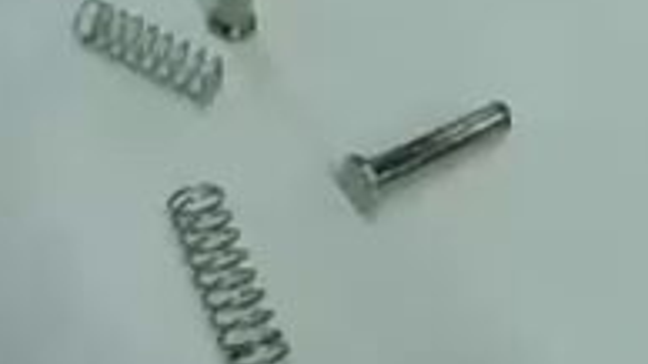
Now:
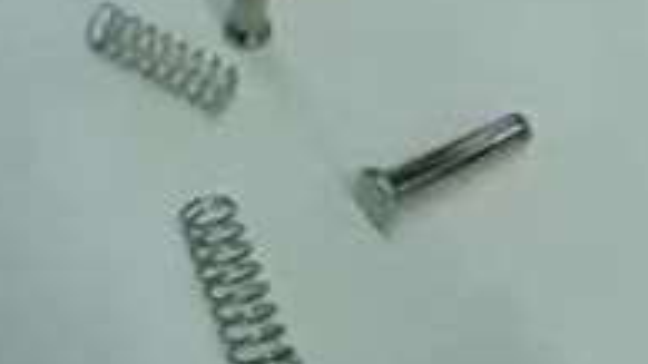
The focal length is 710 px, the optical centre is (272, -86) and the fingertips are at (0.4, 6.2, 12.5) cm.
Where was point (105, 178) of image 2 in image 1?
[96, 168]
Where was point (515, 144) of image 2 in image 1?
[497, 132]
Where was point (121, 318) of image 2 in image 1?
[115, 306]
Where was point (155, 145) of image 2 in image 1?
[142, 136]
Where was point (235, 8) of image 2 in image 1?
[221, 0]
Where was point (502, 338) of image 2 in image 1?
[484, 322]
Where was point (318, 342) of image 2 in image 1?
[304, 330]
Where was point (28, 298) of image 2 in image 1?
[24, 289]
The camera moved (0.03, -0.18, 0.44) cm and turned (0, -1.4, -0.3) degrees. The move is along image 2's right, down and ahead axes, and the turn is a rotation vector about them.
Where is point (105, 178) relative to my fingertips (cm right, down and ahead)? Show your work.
Same point in image 1: (96, 168)
Lens distortion: too large to triangulate
Estimated depth ≈ 18.8 cm
Right of the camera ≈ -4.8 cm
Down from the camera ≈ 7.5 cm
Offset = (right, down, depth) - fingertips = (-4.8, 7.5, 18.8) - (0.4, 6.2, 12.5) = (-5.2, 1.3, 6.3) cm
Between the fingers? no
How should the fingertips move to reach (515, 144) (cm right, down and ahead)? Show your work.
Same point in image 1: (497, 132)
Lens distortion: too large to triangulate
Estimated depth ≈ 20.8 cm
Right of the camera ≈ 7.7 cm
Down from the camera ≈ 7.3 cm
Offset = (right, down, depth) - fingertips = (7.7, 7.3, 20.8) - (0.4, 6.2, 12.5) = (7.3, 1.1, 8.3) cm
Between the fingers? no
